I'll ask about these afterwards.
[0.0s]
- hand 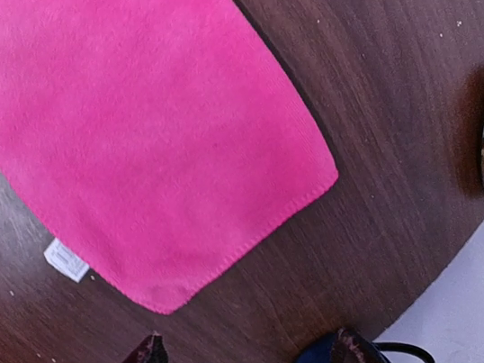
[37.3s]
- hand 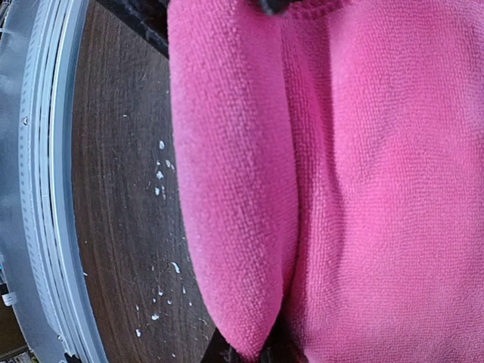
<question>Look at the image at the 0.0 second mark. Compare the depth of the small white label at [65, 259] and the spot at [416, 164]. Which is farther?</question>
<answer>spot at [416, 164]</answer>
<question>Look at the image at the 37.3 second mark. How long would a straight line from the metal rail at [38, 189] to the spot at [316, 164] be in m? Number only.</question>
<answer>0.274</answer>
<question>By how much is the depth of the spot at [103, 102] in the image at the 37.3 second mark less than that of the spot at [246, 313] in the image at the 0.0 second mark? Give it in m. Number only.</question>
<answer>0.060</answer>
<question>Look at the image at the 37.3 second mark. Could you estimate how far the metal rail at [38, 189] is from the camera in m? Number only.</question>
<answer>0.208</answer>
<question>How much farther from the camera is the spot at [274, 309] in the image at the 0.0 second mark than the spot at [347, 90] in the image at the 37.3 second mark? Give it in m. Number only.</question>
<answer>0.140</answer>
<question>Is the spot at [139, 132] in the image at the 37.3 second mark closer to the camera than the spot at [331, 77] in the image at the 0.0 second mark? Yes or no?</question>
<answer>Yes</answer>
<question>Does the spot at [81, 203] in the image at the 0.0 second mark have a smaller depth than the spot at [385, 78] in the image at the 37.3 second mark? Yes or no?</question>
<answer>No</answer>
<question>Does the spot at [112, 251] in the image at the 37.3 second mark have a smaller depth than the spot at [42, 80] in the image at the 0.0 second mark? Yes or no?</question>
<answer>No</answer>
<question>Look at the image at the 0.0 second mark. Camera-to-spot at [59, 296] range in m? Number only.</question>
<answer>0.157</answer>
